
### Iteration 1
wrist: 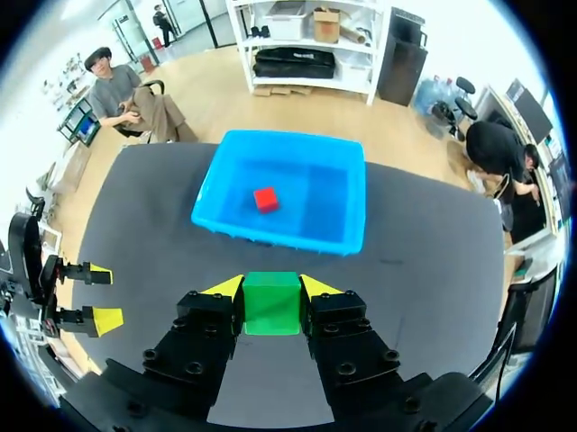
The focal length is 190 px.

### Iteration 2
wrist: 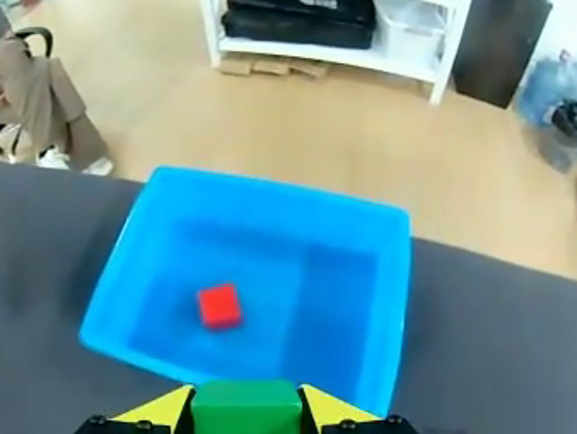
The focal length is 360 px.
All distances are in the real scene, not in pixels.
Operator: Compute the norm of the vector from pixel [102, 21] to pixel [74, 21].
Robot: 37.9cm
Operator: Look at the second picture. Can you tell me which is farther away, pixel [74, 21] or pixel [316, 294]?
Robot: pixel [74, 21]
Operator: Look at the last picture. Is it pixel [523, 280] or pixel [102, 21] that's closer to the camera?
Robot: pixel [523, 280]
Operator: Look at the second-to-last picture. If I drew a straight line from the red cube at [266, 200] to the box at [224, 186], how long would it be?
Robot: 8.3cm
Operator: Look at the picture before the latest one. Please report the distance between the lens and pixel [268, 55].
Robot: 126.2cm
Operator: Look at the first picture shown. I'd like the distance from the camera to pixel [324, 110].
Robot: 137.2cm
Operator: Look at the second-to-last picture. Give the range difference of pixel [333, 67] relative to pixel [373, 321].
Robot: 98.6cm
